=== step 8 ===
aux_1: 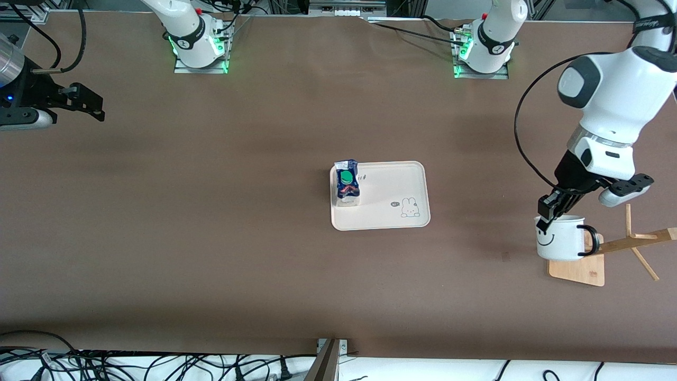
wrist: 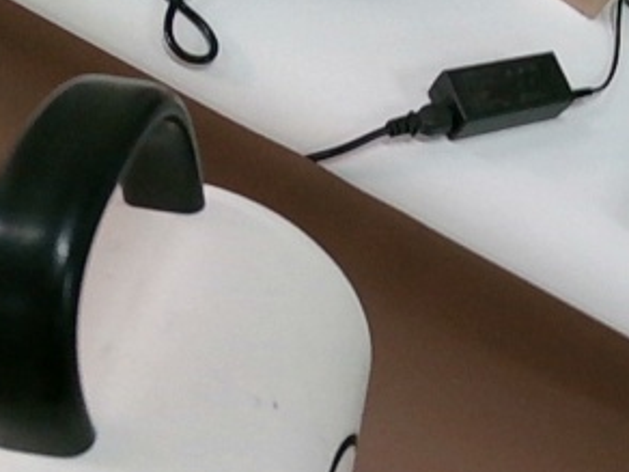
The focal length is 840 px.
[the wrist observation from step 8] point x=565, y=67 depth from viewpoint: 0.704 metres.
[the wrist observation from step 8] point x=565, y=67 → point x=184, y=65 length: 0.321 metres.
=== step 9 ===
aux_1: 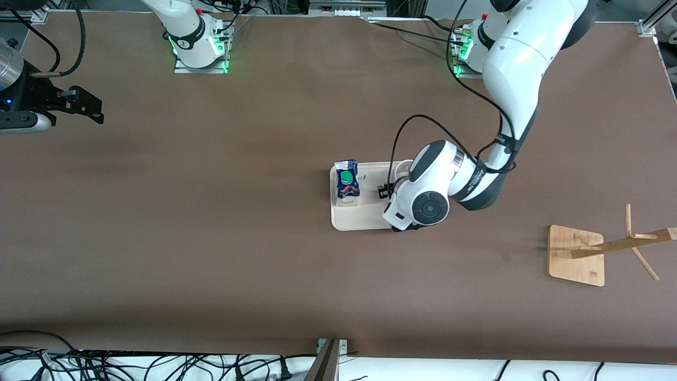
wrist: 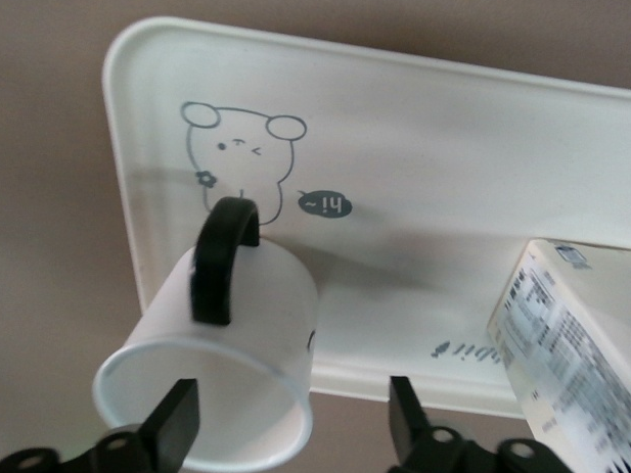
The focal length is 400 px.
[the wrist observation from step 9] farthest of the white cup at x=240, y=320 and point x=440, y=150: Point x=440, y=150.
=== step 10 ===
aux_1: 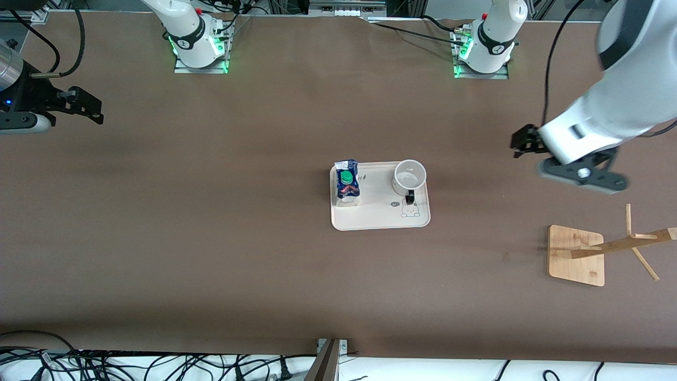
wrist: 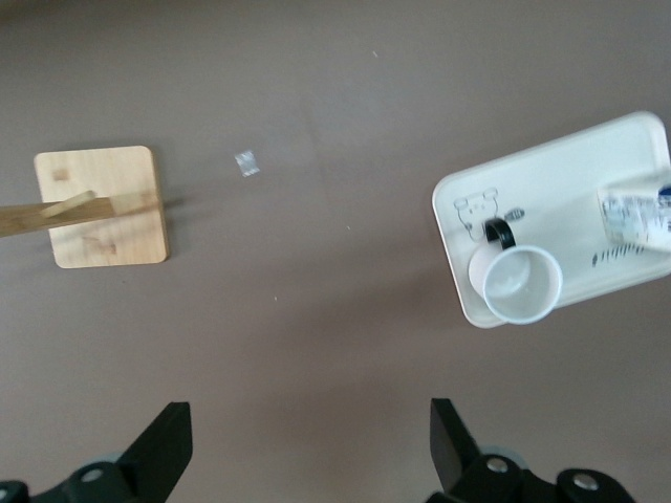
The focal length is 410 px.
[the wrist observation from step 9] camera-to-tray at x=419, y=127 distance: 0.185 metres.
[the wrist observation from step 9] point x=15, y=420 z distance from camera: 0.352 metres.
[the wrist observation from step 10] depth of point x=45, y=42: 0.524 metres.
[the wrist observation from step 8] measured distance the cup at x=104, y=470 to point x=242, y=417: 0.026 metres.
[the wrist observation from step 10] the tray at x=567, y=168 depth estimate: 0.531 metres.
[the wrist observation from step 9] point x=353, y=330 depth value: 0.259 metres.
